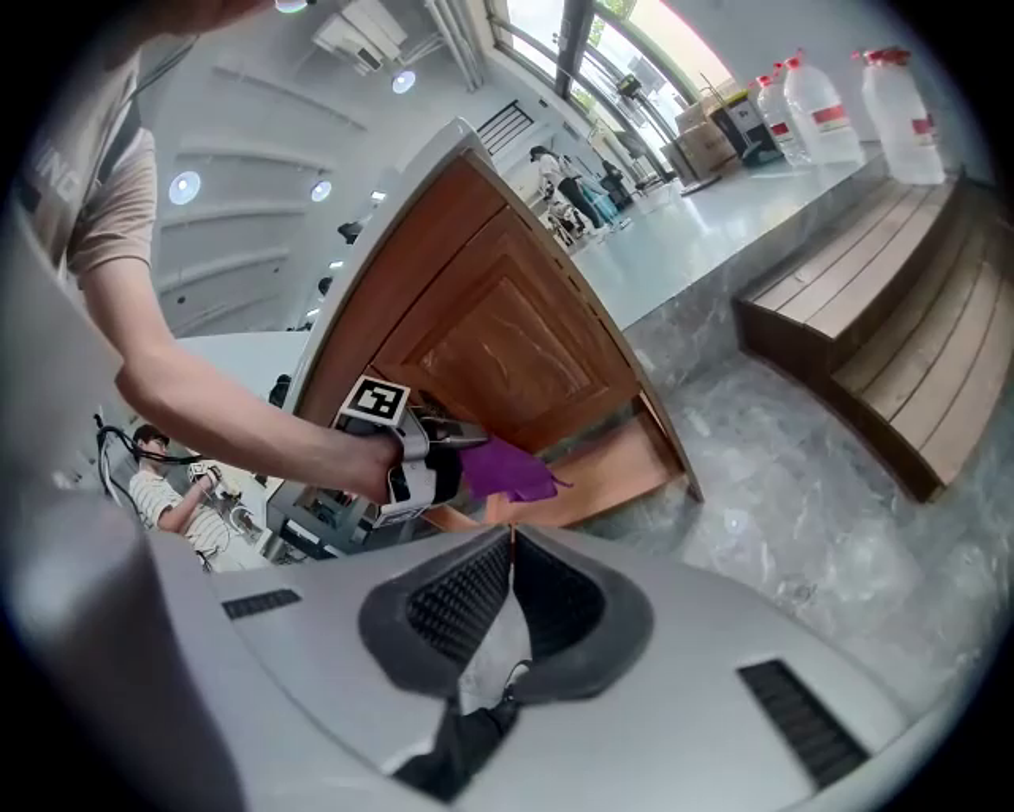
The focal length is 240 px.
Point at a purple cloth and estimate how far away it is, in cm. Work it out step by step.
Position in the image: (495, 467)
Edges: (463, 466), (552, 474)
Apparent span = √((552 − 463)² + (474 − 466)²) = 89 px
Real span ≈ 13.2 cm
Depth = focal length × real span / apparent span = 240 × 13.2 / 89 = 35.6 cm
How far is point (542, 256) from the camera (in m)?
0.228
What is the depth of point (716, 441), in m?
0.523
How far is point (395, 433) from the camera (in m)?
0.228
